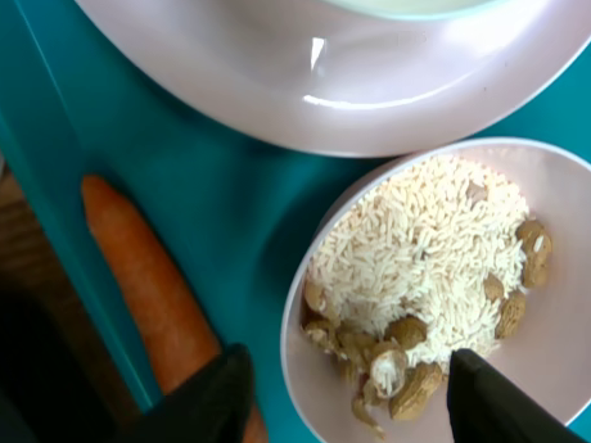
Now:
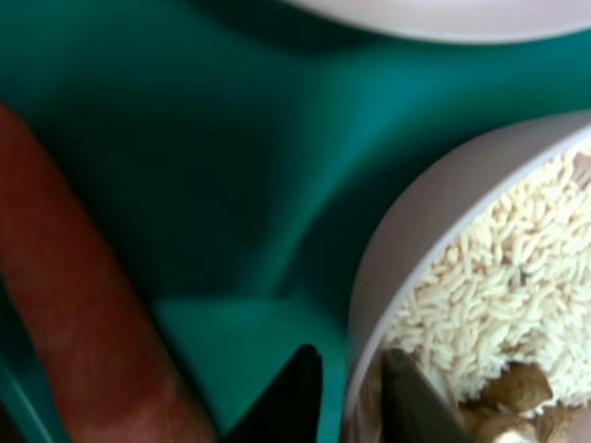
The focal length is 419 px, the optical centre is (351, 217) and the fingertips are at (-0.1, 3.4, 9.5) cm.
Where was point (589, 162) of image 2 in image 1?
[478, 189]
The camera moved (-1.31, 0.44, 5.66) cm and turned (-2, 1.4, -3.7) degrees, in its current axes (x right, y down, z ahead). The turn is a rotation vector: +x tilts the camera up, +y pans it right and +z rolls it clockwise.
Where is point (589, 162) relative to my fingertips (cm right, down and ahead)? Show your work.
Match in image 1: (478, 189)
Lens distortion: small
With the camera's turn undone = (478, 189) rotated by (2, -1.4, 3.7) degrees = (469, 182)
Disparity in x = 469 - 589 = -120 px
Pixels from centre = 469 - 351 = 118 px
Depth = (focal length * move right - pixels from centre * move ahead) / disparity = (419 * (-1.31) - 118 * 5.66) / (-120) = (-548.89 - 667.88) / (-120) = -1216.77 / (-120) = 10.1 cm
Right of the camera = (x - centre x) * depth / focal length = (589 - 351) * 10.1 / 419 = 5.7 cm
Down from the camera = (y - centre y) * depth / focal length = (162 - 217) * 10.1 / 419 = -1.3 cm
From the fingertips = (right, down, depth) - fingertips = (5.7, -1.3, 10.1) - (-0.1, 3.4, 9.5) = (5.8, -4.7, 0.6) cm
Between the fingers? no
